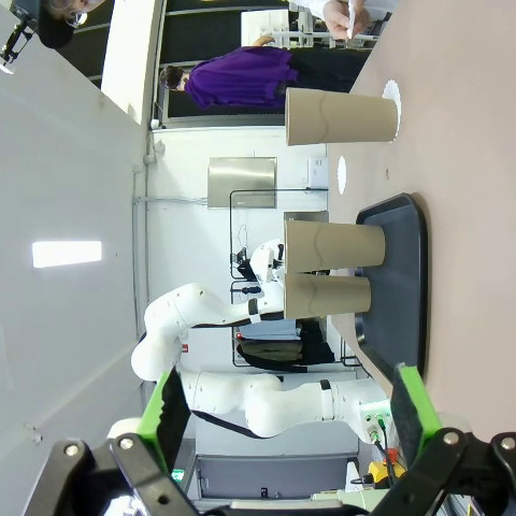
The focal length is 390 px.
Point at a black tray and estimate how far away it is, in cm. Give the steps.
Pixel: (391, 330)
Endpoints: (391, 199), (391, 378)
Apparent size = 378 − 199 = 179 px
True size ≈ 26.1 cm
Distance from the camera = focal length × true size ÷ apparent size = 390 × 26.1 ÷ 179 = 56.9 cm
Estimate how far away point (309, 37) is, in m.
2.712
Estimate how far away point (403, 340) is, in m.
0.504
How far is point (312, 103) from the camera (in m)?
0.495
